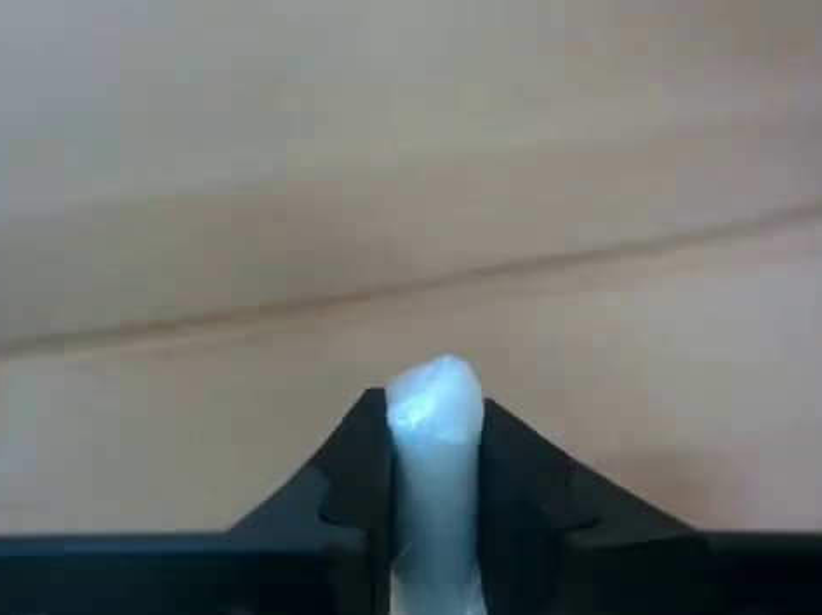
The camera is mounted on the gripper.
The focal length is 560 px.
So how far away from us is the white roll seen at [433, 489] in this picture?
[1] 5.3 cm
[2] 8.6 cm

[2] 8.6 cm

